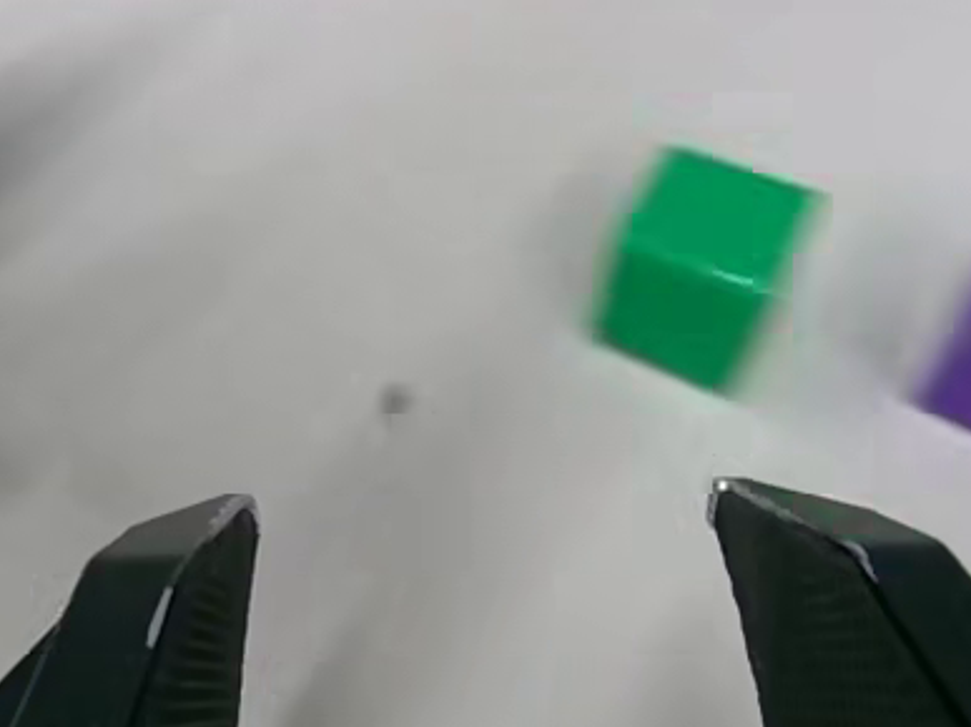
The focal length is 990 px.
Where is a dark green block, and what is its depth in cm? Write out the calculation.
Pixel: (703, 266)
Edges: (654, 365), (742, 168)
Span in the image = √((742 − 654)² + (365 − 168)²) = 216 px
Actual span ≈ 3.7 cm
Distance = focal length × actual span / span in the image = 990 × 3.7 / 216 = 17.0 cm
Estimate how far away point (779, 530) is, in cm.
8.5
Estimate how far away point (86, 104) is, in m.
0.221
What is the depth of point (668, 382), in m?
0.179
